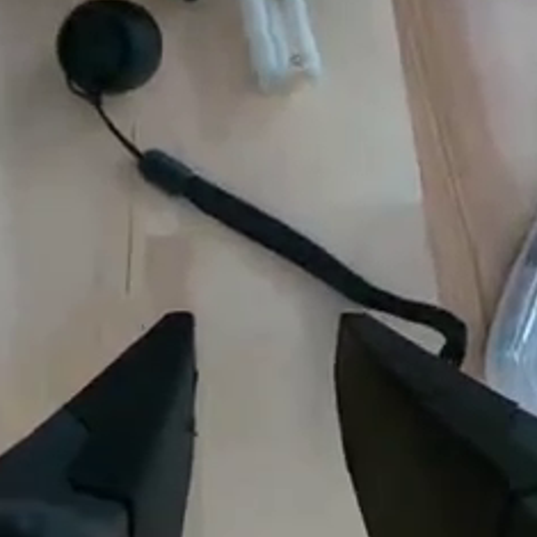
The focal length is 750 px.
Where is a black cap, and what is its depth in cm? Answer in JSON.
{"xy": [108, 42], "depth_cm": 20.9}
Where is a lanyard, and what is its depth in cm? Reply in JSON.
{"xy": [275, 243], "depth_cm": 22.9}
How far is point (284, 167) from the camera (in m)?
0.237
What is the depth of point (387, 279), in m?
0.236
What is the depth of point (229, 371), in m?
0.222
